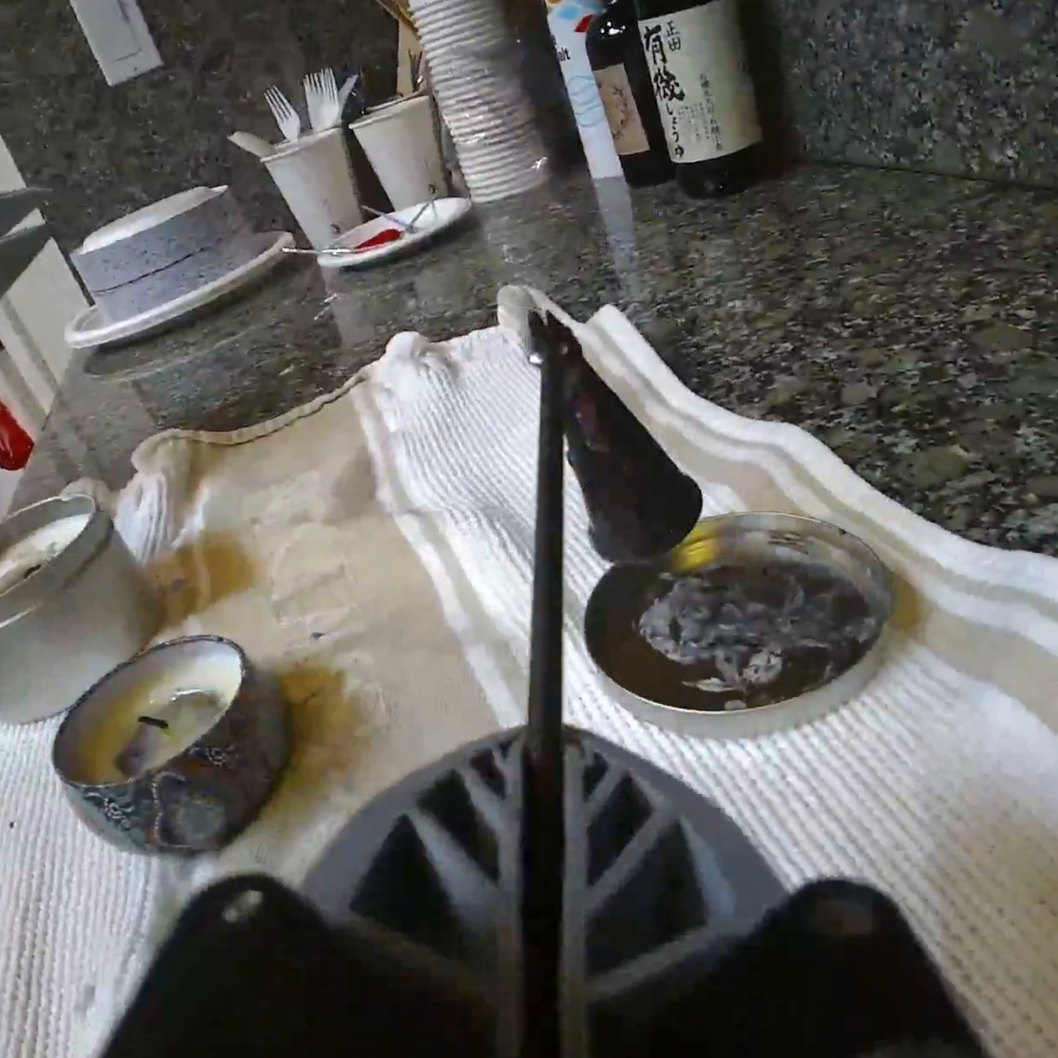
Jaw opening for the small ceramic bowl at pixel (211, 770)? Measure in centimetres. Close to 5.8 centimetres.
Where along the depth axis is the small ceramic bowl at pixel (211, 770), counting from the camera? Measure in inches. Depth: 8.2 inches.
